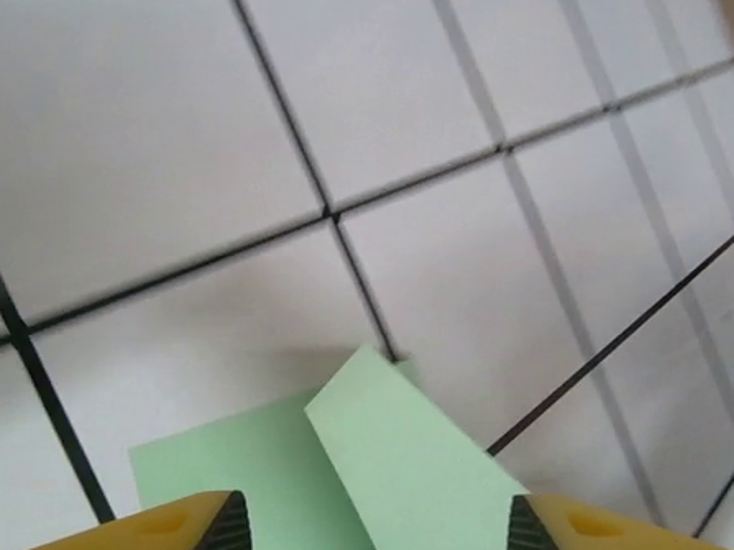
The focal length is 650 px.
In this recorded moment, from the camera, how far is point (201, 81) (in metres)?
0.20

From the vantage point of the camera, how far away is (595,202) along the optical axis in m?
0.31

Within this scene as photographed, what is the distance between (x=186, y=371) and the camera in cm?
17.3

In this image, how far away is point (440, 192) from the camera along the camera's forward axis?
247 mm

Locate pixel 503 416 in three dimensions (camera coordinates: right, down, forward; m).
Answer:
(0.051, 0.053, 0.241)

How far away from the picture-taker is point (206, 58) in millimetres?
199

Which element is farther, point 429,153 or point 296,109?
point 429,153

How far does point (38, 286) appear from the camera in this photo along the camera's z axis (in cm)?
15.6

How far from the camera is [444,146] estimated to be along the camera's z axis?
0.26m

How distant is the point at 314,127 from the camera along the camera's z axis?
21.8cm

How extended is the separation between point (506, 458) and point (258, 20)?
6.91 inches

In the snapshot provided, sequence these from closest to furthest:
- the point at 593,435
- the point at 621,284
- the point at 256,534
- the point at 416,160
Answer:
1. the point at 256,534
2. the point at 416,160
3. the point at 593,435
4. the point at 621,284

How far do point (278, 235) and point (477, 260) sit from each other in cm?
8.7

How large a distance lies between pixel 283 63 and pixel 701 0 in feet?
1.21

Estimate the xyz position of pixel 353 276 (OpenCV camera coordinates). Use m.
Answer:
(-0.004, 0.001, 0.214)

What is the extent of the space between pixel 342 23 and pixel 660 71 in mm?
237

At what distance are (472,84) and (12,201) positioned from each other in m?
0.18

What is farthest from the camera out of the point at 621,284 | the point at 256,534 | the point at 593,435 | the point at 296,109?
the point at 621,284

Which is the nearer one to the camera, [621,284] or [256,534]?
[256,534]

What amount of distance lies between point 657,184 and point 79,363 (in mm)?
306

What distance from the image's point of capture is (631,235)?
323mm

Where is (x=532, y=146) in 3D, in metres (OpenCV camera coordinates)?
(0.074, -0.057, 0.290)

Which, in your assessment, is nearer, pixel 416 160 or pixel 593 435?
pixel 416 160
